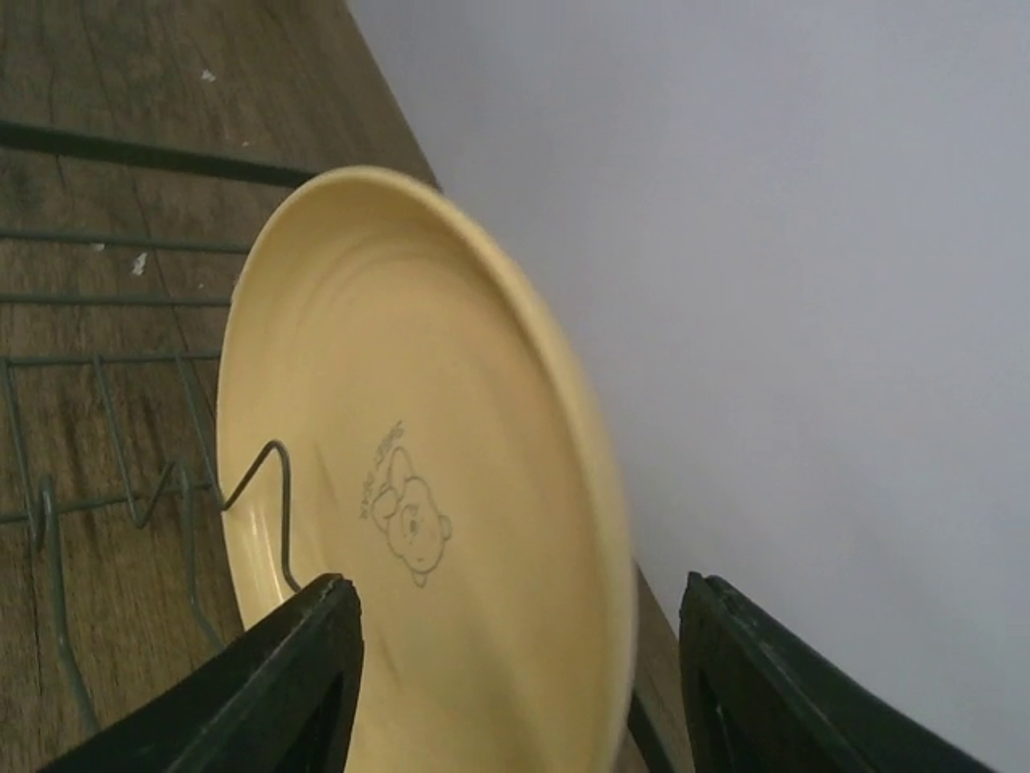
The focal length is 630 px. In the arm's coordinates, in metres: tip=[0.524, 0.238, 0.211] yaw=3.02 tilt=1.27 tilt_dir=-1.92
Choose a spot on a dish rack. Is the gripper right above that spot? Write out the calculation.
Dish rack: pixel (41, 514)
Going straight down, the gripper lands: below the picture
Error right in the picture ≈ -0.083 m
Error up in the picture ≈ 0.082 m
Picture right, in the arm's axes = (cos(yaw), sin(yaw)) = (cos(3.02), sin(3.02)) = (-0.993, 0.121)
Picture up, in the arm's axes = (-sin(yaw), cos(yaw)) = (-0.121, -0.993)
Move = error right × picture right + error up × picture up = -0.083 × (-0.993, 0.121) + 0.082 × (-0.121, -0.993) = (0.072, -0.091) m
Target = tip + move = (0.524, 0.238) + (0.072, -0.091) = (0.596, 0.147) m
Length of the move = √(0.072² + (-0.091)²) = 0.116 m
Lined up (within 0.02 m)? 0.116 ≥ 0.02, so no
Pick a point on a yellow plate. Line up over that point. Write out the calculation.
Yellow plate: pixel (395, 350)
Going straight down, the gripper lands: below the picture
Error right in the picture ≈ -0.007 m
Error up in the picture ≈ 0.106 m
Picture right, in the arm's axes = (cos(yaw), sin(yaw)) = (cos(3.02), sin(3.02)) = (-0.993, 0.121)
Picture up, in the arm's axes = (-sin(yaw), cos(yaw)) = (-0.121, -0.993)
Move = error right × picture right + error up × picture up = -0.007 × (-0.993, 0.121) + 0.106 × (-0.121, -0.993) = (-0.006, -0.106) m
Target = tip + move = (0.524, 0.238) + (-0.006, -0.106) = (0.518, 0.132) m
Length of the move = √((-0.006)² + (-0.106)²) = 0.106 m
Lined up before the move (within 0.02 m)? 0.106 ≥ 0.02, so no
